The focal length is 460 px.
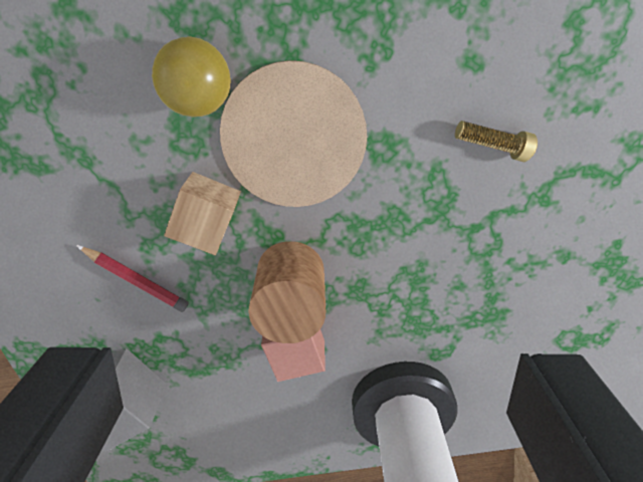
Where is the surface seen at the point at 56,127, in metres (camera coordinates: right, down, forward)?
(-0.169, -0.073, 0.294)

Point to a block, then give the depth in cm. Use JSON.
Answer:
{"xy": [202, 213], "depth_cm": 28.6}

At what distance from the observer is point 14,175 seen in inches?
12.14

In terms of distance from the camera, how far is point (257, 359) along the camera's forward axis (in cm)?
38.6

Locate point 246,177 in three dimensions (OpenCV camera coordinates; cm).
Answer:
(-5.0, -4.3, 30.7)

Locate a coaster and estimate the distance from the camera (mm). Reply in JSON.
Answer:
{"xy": [293, 134], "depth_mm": 294}

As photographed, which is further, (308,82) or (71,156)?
(71,156)

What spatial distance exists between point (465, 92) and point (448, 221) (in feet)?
0.292

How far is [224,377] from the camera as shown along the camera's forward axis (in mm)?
395

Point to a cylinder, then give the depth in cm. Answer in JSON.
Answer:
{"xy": [288, 293], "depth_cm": 29.2}

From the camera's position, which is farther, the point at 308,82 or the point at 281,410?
the point at 281,410

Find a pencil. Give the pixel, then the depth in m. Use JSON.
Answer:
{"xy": [136, 279], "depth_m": 0.338}

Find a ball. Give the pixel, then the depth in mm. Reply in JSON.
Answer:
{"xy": [191, 76], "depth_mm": 241}

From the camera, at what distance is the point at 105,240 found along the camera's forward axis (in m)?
0.332

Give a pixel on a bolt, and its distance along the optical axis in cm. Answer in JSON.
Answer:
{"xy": [498, 140], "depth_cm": 28.8}

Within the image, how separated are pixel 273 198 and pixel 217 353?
0.151 metres

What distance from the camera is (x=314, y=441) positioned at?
43.4 cm

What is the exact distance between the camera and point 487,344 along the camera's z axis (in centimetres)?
38.3

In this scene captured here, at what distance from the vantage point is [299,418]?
419 mm

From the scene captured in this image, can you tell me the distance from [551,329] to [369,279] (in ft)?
0.524

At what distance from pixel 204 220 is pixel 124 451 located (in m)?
0.283

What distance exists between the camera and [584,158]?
30.9cm

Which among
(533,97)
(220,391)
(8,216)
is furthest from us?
(220,391)
